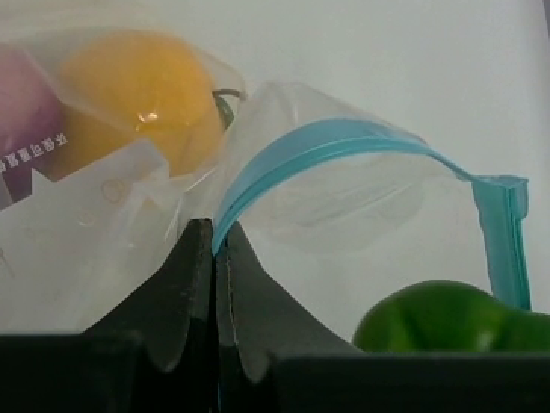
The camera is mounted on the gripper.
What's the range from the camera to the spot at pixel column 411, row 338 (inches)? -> Roughly 7 in
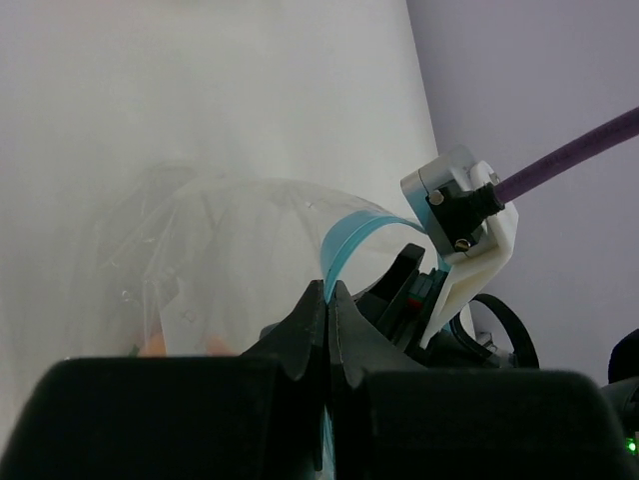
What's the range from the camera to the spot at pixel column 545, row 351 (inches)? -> Roughly 24 in
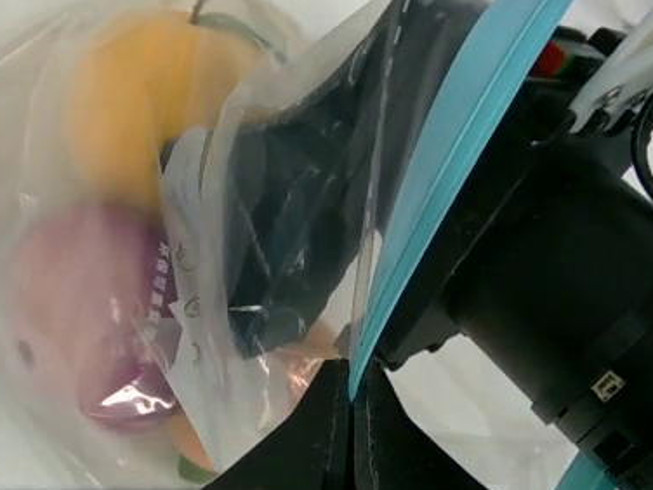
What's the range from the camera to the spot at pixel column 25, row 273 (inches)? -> Roughly 10 in
